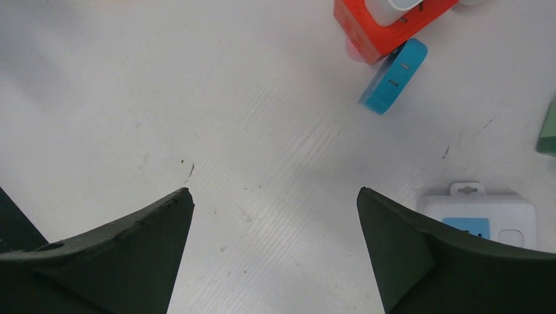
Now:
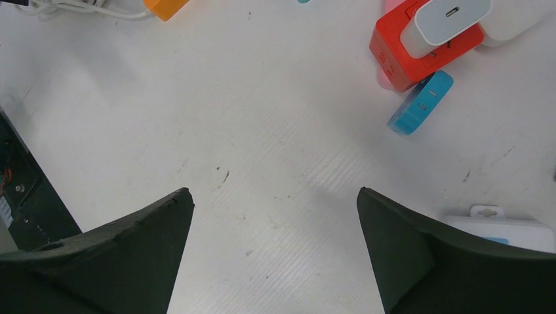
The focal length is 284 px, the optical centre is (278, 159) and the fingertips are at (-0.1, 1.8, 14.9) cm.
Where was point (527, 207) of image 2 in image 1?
[508, 181]
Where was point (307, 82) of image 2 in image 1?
[269, 59]
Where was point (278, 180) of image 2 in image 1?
[248, 170]
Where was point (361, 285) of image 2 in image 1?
[341, 273]
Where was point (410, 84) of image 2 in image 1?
[379, 56]
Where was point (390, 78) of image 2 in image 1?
[358, 49]
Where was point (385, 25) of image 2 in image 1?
out of view
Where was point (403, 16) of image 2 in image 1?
out of view
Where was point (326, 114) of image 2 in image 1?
[293, 93]
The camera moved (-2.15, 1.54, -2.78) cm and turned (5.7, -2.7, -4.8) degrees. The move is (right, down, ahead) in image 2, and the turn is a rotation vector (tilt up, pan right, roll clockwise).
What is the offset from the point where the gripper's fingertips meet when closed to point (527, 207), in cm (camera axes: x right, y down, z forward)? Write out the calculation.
Same point in image 1: (508, 181)
Lens distortion: small
Without the rotation = (508, 181) rotated by (-5.7, 2.7, 4.8) degrees = (531, 232)
Shift in y = 232 - 207 = 25 px
Pixels from centre = 232 - 159 = 73 px
Depth = (focal length * move down - pixels from centre * move ahead) / shift = (284 * 1.54 - 73 * (-2.78)) / 25 = (437.36 - (-202.94)) / 25 = 640.3 / 25 = 25.6 cm
Right of the camera ~ 22.8 cm
Down from the camera ~ 4.4 cm
Offset = (right, down, depth) - fingertips = (22.8, 4.4, 25.6) - (-0.1, 1.8, 14.9) = (22.9, 2.6, 10.7) cm
Between the fingers? no
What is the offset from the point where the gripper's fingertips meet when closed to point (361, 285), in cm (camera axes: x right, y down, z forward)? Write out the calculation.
Same point in image 1: (341, 273)
Lens distortion: small
Without the rotation = (341, 273) rotated by (-5.7, 2.7, 4.8) degrees = (347, 315)
Shift in y = 315 - 285 = 30 px
Pixels from centre = 315 - 159 = 156 px
Depth = (focal length * move down - pixels from centre * move ahead) / shift = (284 * 1.54 - 156 * (-2.78)) / 30 = (437.36 - (-433.68)) / 30 = 871.04 / 30 = 29.0 cm
Right of the camera ~ 8.6 cm
Down from the camera ~ 13.0 cm
Offset = (right, down, depth) - fingertips = (8.6, 13.0, 29.0) - (-0.1, 1.8, 14.9) = (8.7, 11.2, 14.1) cm
Between the fingers? no
